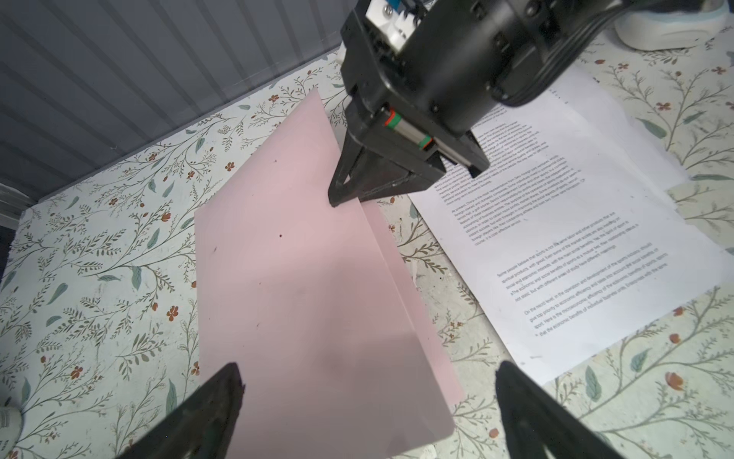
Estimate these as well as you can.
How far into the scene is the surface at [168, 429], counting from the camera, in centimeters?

6.5 cm or so.

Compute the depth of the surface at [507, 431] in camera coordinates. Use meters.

Looks like 0.086 m.

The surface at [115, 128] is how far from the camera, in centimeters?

The depth is 47.7 cm.

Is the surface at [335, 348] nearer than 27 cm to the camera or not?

Yes.

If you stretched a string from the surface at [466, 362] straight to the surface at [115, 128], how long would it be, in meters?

It's about 0.672 m.

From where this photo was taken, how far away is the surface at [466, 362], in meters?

Depth: 0.235 m.

